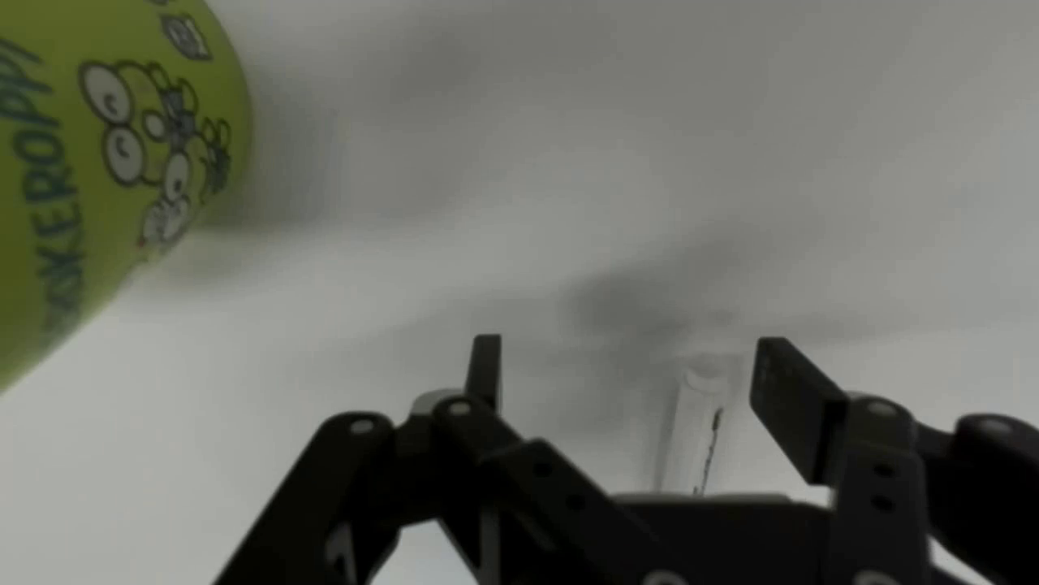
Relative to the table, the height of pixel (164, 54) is 3.1 cm.
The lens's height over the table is 16.4 cm.
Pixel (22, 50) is 6.6 cm above the table.
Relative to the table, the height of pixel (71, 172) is 7.2 cm.
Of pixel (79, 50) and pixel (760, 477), pixel (760, 477) is lower.
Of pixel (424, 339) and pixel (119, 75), pixel (119, 75) is higher.
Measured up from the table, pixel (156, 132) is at 4.6 cm.
